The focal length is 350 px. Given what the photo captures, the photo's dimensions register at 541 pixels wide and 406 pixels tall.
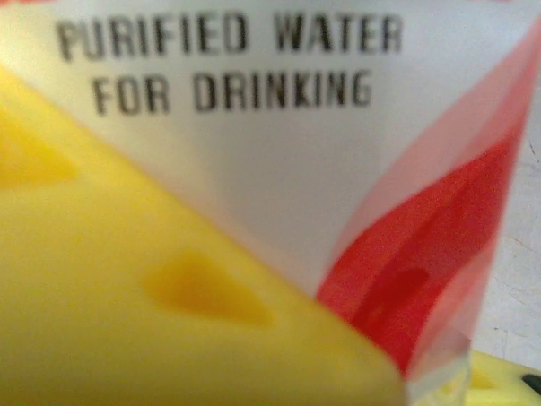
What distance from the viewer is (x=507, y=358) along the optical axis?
24.2 cm

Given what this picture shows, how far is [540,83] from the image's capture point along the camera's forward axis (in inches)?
11.59

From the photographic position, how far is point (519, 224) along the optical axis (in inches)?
10.50

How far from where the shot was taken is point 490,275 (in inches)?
10.42

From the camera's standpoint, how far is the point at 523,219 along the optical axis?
26.7cm

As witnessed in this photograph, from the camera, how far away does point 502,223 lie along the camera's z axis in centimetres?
27.3

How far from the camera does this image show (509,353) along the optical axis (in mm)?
243
